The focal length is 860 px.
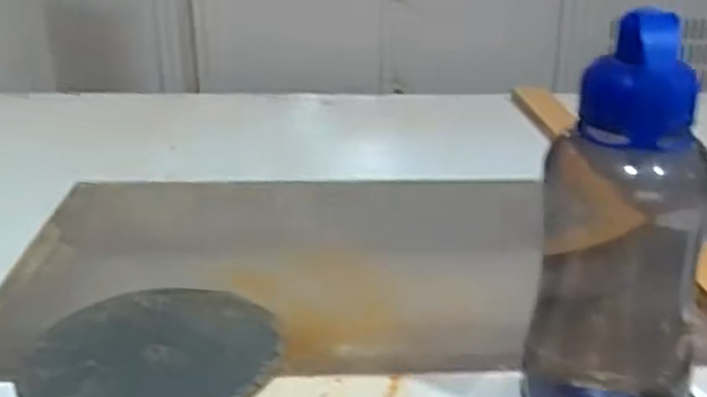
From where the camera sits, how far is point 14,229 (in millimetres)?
827

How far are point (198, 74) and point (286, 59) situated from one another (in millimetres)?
247

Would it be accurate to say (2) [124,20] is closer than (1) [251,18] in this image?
Yes

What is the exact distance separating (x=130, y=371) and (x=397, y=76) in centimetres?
174.6

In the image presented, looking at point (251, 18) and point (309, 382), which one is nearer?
point (309, 382)

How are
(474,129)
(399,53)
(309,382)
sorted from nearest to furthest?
(309,382) < (474,129) < (399,53)

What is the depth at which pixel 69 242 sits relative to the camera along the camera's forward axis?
79.9 centimetres

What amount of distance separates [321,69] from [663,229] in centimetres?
188.4

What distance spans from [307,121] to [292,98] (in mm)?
91

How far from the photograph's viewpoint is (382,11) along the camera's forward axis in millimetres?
2296

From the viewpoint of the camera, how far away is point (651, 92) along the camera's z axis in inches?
16.99

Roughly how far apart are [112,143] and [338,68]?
1.373 m

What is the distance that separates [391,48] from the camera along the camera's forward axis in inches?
89.56

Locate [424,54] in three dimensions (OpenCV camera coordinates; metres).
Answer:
(0.190, -0.383, 2.264)

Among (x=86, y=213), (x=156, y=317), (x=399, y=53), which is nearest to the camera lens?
(x=156, y=317)

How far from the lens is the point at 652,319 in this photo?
503 millimetres

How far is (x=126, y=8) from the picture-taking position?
6.685 ft

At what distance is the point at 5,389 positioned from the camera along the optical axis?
60.7 centimetres

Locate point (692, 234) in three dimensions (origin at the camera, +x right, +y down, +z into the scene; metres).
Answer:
(0.200, 0.022, 0.492)

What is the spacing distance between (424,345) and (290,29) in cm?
181.6

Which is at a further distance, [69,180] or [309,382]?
[69,180]

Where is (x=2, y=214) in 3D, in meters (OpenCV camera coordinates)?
(-0.331, 0.014, 0.846)

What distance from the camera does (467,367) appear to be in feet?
2.034
